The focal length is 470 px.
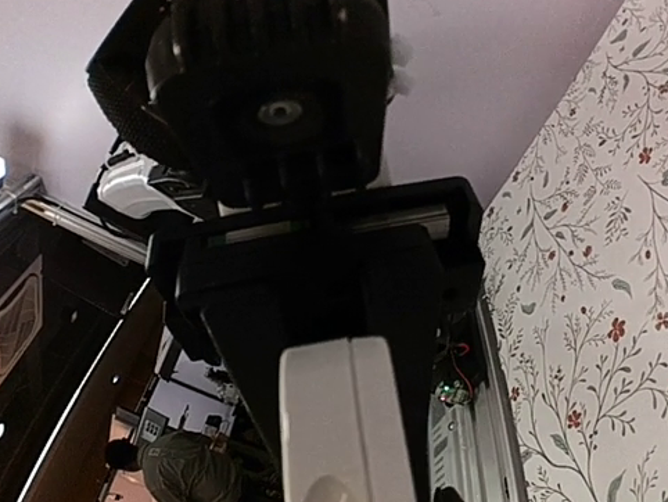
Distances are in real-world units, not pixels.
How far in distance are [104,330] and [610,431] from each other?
4.727m

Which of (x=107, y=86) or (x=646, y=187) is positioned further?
(x=646, y=187)

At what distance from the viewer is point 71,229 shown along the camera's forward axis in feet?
2.570

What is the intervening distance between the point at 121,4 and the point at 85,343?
433.2 centimetres

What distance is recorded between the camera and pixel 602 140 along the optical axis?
43.0cm

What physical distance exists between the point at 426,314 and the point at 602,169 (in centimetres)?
39.6

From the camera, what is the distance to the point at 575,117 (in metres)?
0.499

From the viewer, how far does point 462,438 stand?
1.494 feet

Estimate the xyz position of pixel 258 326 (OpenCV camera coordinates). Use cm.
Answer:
(-1.9, 1.8, 11.4)

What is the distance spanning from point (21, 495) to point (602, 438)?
4641mm

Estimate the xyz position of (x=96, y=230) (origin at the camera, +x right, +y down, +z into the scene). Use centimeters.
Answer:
(-43.4, -3.9, 79.1)

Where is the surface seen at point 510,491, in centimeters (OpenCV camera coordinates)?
(14.7, 20.4, 34.5)

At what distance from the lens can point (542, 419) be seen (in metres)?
0.353

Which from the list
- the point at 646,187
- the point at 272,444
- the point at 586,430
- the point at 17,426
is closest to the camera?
the point at 272,444

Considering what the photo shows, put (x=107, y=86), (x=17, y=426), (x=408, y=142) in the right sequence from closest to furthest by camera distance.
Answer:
(x=107, y=86)
(x=408, y=142)
(x=17, y=426)

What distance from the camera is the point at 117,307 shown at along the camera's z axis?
3.026ft

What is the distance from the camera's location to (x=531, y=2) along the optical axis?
53.4 cm

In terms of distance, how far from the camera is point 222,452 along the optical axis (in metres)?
2.809

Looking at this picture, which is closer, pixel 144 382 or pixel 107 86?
pixel 107 86

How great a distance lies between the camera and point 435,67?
23.91 inches

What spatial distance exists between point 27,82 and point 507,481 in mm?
896

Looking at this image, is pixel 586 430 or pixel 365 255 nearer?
pixel 365 255

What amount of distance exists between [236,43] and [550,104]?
649mm
